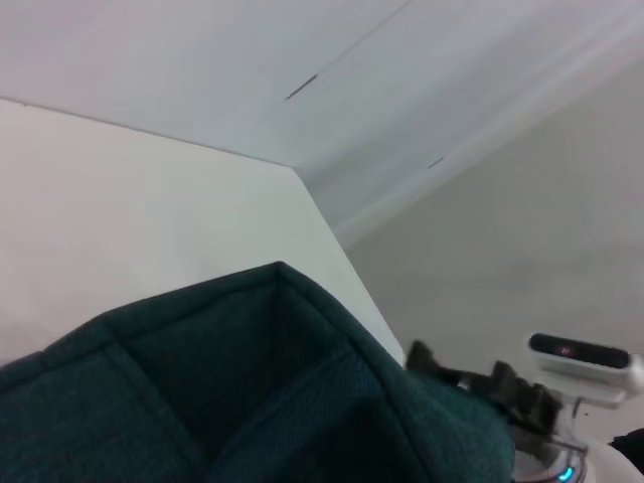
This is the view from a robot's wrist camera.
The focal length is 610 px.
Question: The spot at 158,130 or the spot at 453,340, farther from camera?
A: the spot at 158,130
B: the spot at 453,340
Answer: B: the spot at 453,340

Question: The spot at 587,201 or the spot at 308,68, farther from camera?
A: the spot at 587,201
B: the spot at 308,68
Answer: A: the spot at 587,201

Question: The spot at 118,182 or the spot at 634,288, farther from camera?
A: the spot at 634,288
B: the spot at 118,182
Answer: A: the spot at 634,288

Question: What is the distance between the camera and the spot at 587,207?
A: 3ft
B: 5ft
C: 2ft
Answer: B: 5ft

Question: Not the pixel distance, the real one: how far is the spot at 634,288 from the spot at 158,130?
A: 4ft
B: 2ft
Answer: A: 4ft

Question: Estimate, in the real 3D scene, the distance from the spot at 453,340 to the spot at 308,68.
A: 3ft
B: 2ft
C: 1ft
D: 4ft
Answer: D: 4ft

